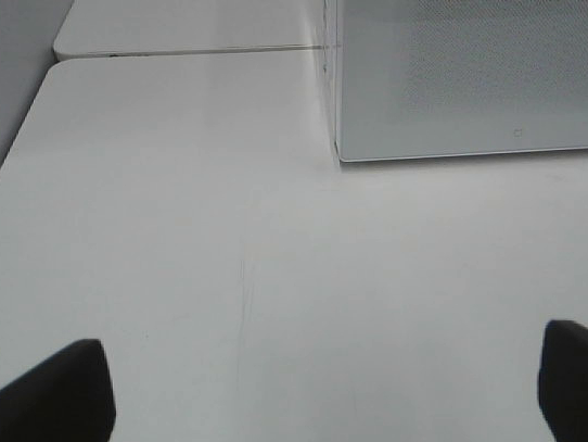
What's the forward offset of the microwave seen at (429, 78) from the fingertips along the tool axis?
In the gripper's forward direction, the gap from the tips to the microwave measures 39.6cm.
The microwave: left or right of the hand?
With respect to the fingers, the microwave is located on the right.
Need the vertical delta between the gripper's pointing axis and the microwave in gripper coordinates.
The gripper's vertical error to the microwave, expressed in its own frame, is 3.4cm up.
